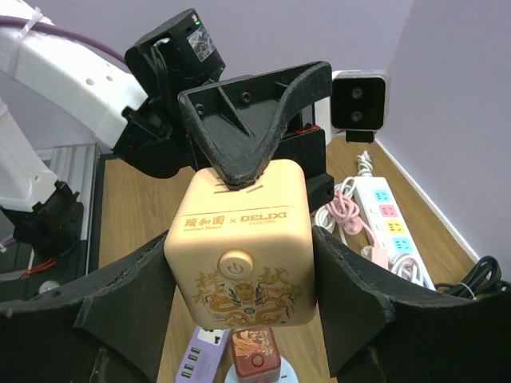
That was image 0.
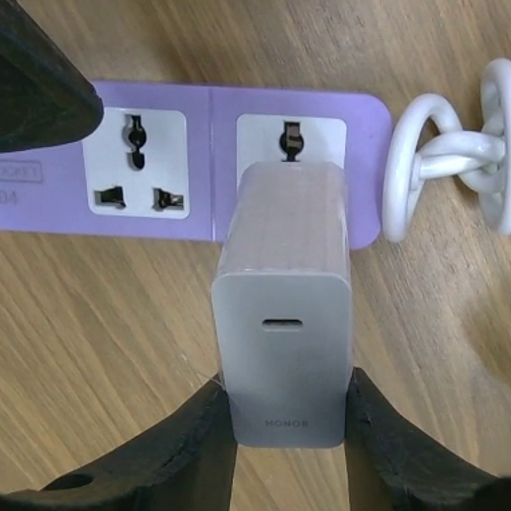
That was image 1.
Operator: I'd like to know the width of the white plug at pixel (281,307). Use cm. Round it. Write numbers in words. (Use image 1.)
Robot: three centimetres
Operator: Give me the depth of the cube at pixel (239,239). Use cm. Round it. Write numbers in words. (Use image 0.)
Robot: eleven centimetres
